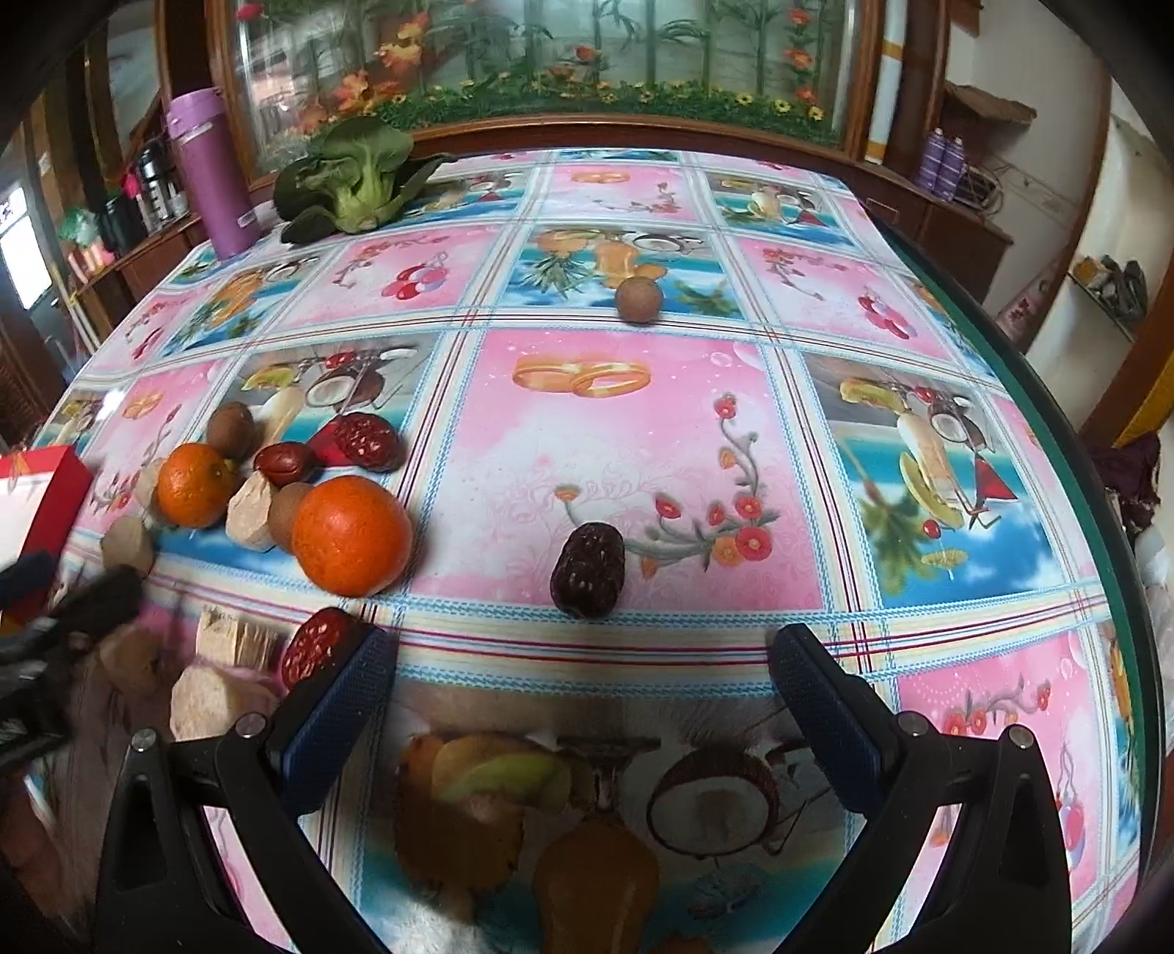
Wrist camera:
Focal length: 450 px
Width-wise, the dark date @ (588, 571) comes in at 18 mm.
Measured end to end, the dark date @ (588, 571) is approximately 25 mm.
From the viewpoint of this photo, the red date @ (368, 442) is 140 mm away.
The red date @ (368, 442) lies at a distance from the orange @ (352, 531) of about 47 mm.
